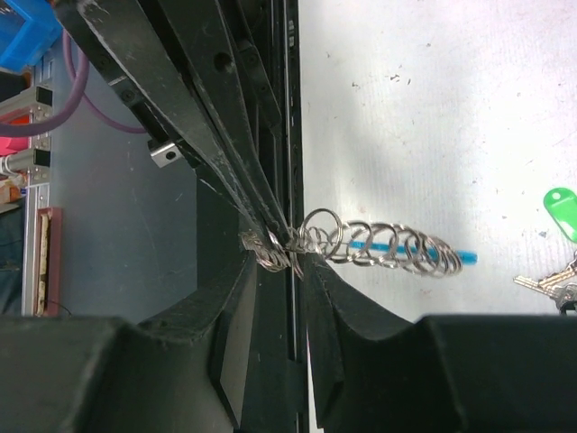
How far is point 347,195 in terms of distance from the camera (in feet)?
1.243

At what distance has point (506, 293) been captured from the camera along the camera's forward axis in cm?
30.2

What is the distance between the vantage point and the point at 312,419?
38.3cm

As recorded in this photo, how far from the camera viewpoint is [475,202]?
31.9cm

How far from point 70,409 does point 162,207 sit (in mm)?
510

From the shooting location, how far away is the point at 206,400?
63 mm

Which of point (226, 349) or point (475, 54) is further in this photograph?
point (475, 54)

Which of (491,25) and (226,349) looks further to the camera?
(491,25)

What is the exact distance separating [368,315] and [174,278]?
451 millimetres

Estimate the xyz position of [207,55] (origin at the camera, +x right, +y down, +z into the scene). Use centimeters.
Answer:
(-3.2, -6.6, 14.5)

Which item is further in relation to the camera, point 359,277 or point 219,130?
point 359,277

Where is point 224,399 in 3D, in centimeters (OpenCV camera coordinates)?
(-1.3, 3.8, 7.3)

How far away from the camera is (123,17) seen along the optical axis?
0.439 feet

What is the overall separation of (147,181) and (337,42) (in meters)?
0.331

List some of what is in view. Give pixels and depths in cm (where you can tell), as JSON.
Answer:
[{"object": "green tag", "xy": [561, 212], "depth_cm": 28.6}, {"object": "silver key", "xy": [549, 280], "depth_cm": 28.8}, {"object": "coil", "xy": [397, 250]}]

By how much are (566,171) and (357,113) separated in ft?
0.636

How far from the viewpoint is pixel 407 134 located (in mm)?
353

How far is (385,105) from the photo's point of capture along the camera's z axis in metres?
0.366
